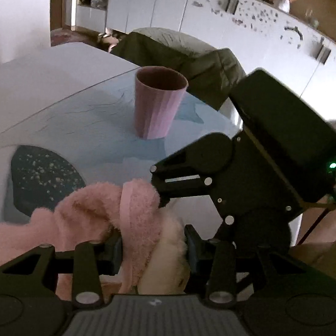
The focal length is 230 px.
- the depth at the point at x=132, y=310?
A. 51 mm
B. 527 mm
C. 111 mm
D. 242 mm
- A. 51 mm
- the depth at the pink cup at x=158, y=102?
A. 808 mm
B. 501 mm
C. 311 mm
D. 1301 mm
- C. 311 mm
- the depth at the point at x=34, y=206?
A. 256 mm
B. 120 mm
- A. 256 mm
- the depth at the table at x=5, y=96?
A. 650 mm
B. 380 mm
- B. 380 mm
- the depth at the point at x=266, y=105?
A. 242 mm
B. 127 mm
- B. 127 mm
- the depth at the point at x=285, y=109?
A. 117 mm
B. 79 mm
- A. 117 mm
